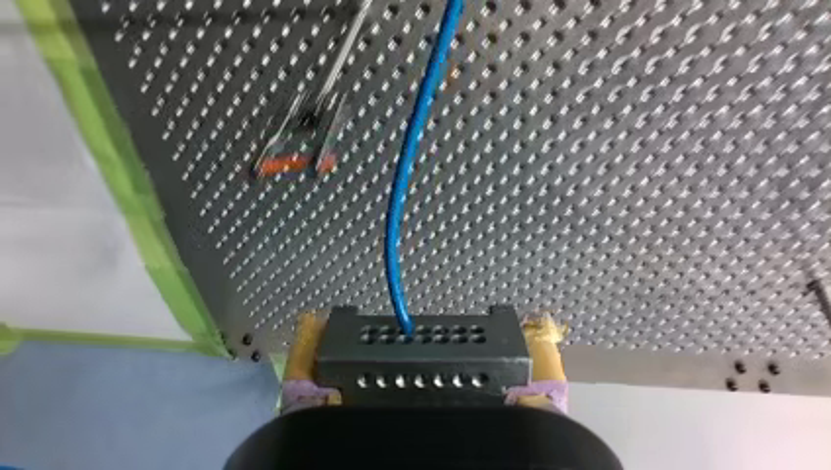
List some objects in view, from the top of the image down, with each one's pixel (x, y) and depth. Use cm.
- green tape: [53, 28], 40.1 cm
- metal tool with orange tip: [304, 140], 44.0 cm
- green tape: [10, 339], 70.7 cm
- green tape: [97, 339], 68.5 cm
- green tape: [279, 361], 66.2 cm

